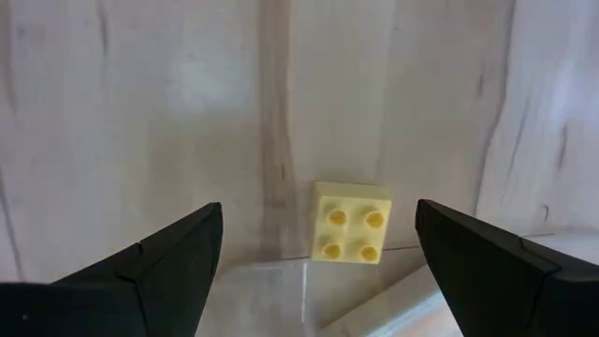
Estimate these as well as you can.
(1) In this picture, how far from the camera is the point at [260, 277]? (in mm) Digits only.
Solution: 172
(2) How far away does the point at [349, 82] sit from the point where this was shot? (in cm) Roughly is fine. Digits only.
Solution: 14
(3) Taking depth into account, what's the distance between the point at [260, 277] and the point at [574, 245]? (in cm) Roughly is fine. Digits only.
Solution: 19
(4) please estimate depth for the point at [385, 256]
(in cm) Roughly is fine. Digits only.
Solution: 17
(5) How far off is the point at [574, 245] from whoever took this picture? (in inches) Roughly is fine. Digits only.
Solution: 7
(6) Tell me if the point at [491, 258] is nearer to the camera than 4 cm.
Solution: nope
